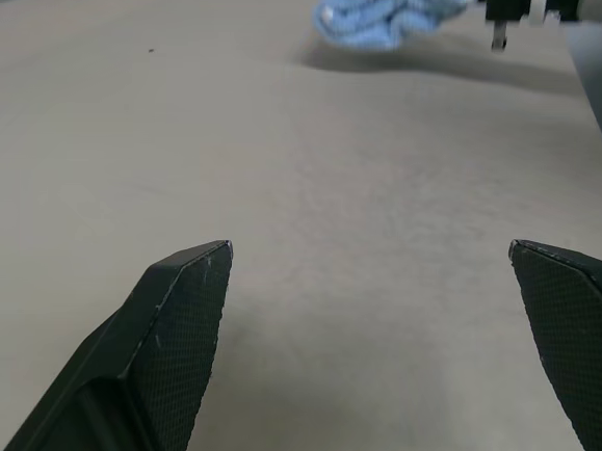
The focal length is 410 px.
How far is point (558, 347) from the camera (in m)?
0.082
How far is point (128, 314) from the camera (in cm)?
6.5
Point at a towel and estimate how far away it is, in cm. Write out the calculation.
Location: (387, 6)
Edge pixels: (315, 10), (464, 10)
Span in the image = 464 - 315 = 149 px
True span ~ 13.8 cm
Depth = focal length * true span / span in the image = 410 * 13.8 / 149 = 38.0 cm
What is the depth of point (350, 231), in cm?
23.5
